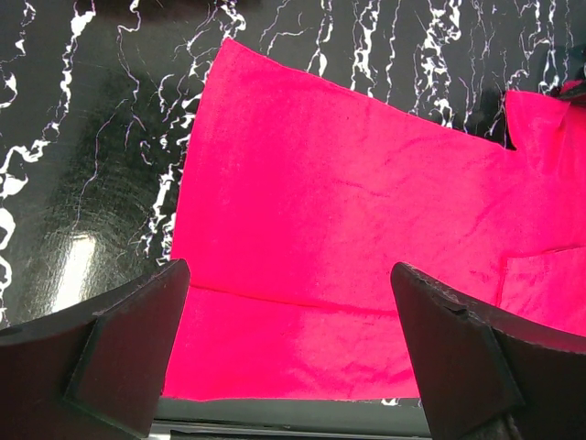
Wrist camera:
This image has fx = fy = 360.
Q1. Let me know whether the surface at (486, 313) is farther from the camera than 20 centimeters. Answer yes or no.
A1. No.

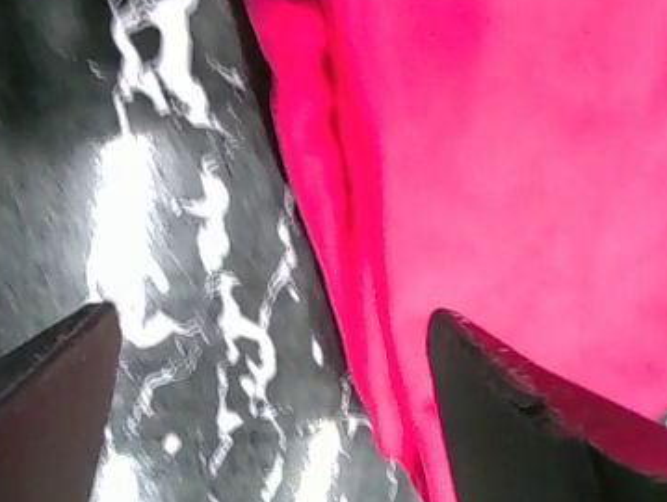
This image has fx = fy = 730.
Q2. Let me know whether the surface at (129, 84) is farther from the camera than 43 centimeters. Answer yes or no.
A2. No.

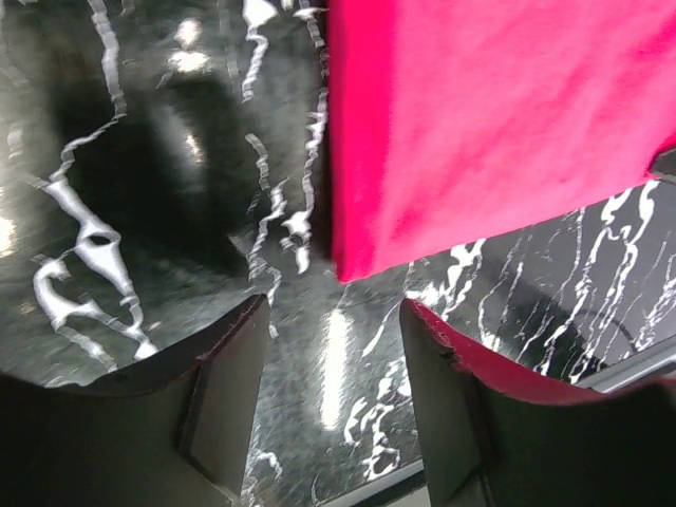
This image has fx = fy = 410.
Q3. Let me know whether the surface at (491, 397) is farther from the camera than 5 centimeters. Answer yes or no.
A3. Yes.

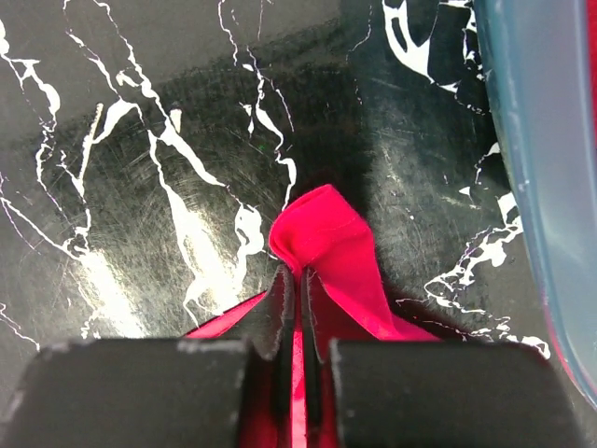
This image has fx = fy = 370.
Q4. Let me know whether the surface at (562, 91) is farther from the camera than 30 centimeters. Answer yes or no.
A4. No.

